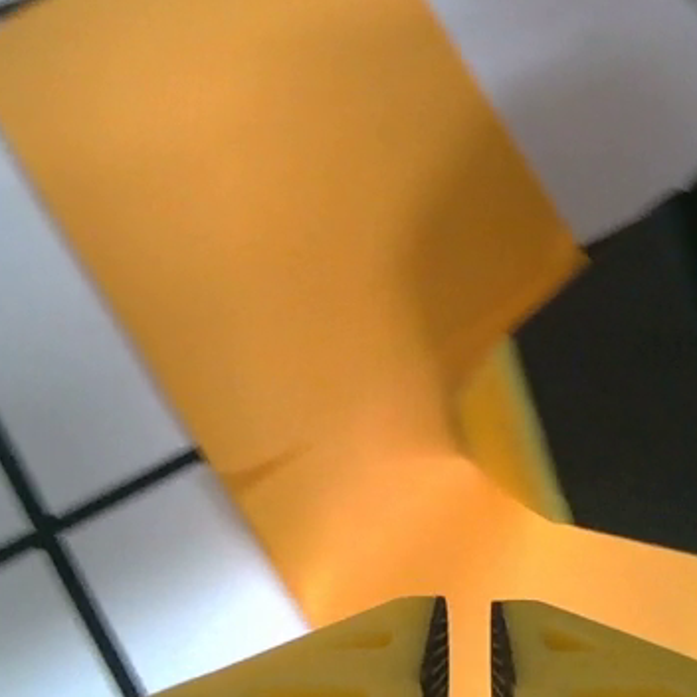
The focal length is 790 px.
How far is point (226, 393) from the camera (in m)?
0.161
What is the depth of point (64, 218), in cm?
15.7
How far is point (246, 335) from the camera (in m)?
0.164
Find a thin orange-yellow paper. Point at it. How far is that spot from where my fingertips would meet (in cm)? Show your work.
Where the fingertips would meet: pixel (469, 634), depth ≈ 9.4 cm
Thin orange-yellow paper: pixel (244, 115), depth ≈ 17.1 cm
Ahead = object depth - fingertip depth = 17.1 - 9.4 = 7.7 cm
Right of the fingertips ≈ -4.8 cm
Down from the fingertips ≈ -8.5 cm
Total distance = √(ahead² + right² + down²) = √(7.7² + (-4.8)² + (-8.5)²) = 12.4 cm
